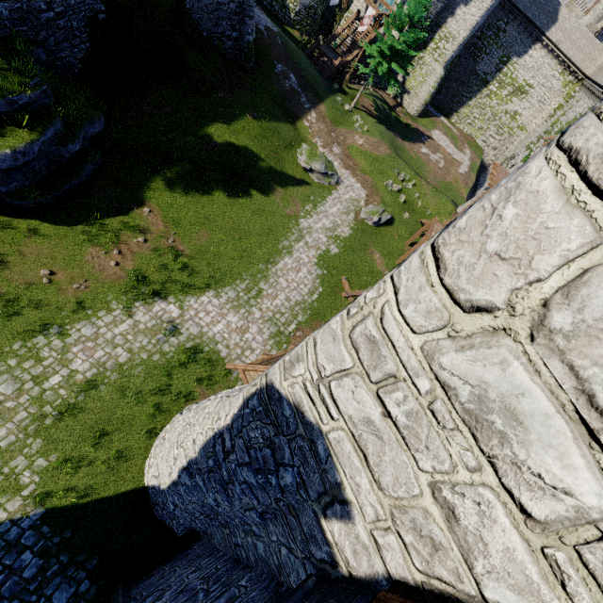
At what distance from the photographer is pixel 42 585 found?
322 inches

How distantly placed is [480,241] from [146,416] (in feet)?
40.8

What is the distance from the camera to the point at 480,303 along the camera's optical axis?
181 cm

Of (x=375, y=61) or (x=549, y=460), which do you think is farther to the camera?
(x=375, y=61)

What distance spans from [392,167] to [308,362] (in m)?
31.8

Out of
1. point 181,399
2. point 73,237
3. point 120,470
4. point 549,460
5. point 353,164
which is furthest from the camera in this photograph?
point 353,164

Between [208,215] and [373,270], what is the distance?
1182 cm

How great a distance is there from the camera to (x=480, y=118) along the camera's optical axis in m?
46.3

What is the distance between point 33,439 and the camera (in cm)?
946

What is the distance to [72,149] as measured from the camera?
12.9 meters

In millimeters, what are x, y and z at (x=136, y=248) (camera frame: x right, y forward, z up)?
(-7747, 14125, 2494)

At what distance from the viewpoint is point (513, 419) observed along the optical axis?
1.80m

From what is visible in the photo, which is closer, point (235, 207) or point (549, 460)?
point (549, 460)

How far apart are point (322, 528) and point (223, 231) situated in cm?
1567

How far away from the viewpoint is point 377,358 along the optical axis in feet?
8.32

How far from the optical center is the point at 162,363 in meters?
12.3

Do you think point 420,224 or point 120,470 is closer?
point 120,470

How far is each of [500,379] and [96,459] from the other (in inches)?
485

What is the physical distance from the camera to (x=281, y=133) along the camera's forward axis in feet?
78.2

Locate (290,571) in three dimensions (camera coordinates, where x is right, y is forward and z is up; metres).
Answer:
(-0.17, 4.83, -4.32)

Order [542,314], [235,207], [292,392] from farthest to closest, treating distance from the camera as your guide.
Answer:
[235,207]
[292,392]
[542,314]

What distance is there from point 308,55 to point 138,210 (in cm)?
2829

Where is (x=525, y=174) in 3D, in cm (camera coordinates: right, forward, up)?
(120, 162, 68)
